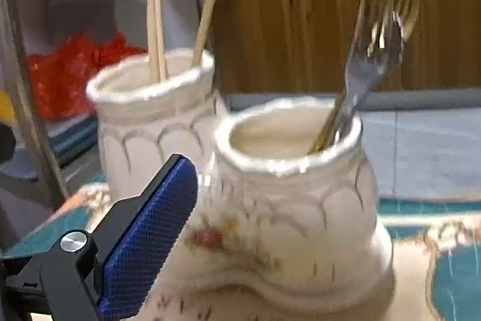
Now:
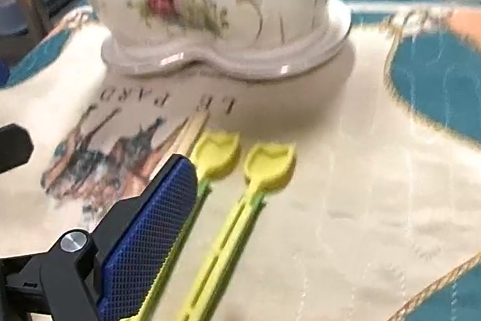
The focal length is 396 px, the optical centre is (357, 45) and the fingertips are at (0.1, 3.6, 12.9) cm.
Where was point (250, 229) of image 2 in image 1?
out of view
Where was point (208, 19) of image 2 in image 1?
[259, 262]
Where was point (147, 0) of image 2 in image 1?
[192, 235]
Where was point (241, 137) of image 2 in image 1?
out of view
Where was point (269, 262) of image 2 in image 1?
out of view
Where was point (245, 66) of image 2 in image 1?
[294, 300]
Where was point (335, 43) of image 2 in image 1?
[381, 276]
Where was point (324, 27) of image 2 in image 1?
[370, 263]
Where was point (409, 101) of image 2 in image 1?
out of view
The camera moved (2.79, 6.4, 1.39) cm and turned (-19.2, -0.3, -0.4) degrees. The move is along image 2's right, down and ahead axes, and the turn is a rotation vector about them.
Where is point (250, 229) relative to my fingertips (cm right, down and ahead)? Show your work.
In image 1: out of view, so can't triangulate
Estimated depth ~ 15.6 cm
Right of the camera ~ -4.7 cm
Down from the camera ~ 8.1 cm
Offset = (right, down, depth) - fingertips = (-4.7, 8.1, 15.6) - (0.1, 3.6, 12.9) = (-4.8, 4.5, 2.7) cm
Between the fingers? no
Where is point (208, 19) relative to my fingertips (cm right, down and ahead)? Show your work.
In image 1: (259, 262)
Lens distortion: too large to triangulate
Estimated depth ~ 20.8 cm
Right of the camera ~ -8.3 cm
Down from the camera ~ -1.4 cm
Offset = (right, down, depth) - fingertips = (-8.3, -1.4, 20.8) - (0.1, 3.6, 12.9) = (-8.4, -5.0, 7.9) cm
Between the fingers? no
